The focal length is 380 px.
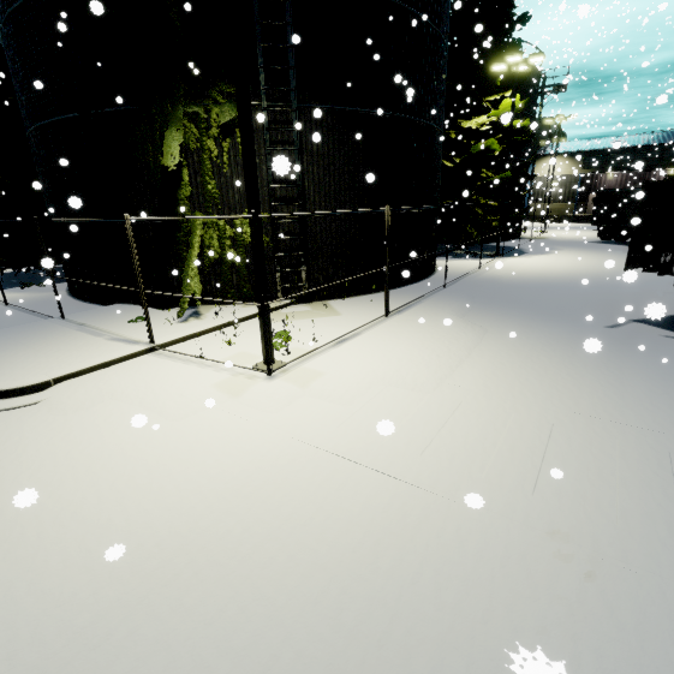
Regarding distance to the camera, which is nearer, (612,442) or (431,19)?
(612,442)

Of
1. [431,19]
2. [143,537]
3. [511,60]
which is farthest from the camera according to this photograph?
[511,60]

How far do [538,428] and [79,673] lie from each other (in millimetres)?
5979

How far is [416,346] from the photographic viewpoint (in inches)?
357

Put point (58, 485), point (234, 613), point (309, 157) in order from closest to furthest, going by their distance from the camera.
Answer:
point (234, 613) < point (58, 485) < point (309, 157)

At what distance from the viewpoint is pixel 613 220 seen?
27.8 m

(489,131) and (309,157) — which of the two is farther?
(489,131)

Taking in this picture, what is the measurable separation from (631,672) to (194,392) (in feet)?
21.9

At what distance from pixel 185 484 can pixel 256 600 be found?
6.51 ft

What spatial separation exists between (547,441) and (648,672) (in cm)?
301

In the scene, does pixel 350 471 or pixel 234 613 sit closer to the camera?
pixel 234 613

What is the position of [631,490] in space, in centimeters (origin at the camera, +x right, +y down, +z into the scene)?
(351, 184, 456)

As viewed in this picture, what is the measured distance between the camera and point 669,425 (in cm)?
583

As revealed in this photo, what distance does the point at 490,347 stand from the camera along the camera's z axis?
9.17 metres

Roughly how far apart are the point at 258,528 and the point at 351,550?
1.05m

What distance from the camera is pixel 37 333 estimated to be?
1053 centimetres

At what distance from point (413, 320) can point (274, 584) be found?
8.56 m

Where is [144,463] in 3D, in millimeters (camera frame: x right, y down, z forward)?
(-2692, 1769, 5348)

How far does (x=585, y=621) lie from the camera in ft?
10.4

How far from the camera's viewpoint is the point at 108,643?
310cm

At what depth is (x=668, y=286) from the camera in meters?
14.7

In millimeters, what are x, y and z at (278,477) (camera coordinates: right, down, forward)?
(-767, 1831, 4968)

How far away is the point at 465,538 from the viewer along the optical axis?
398 cm
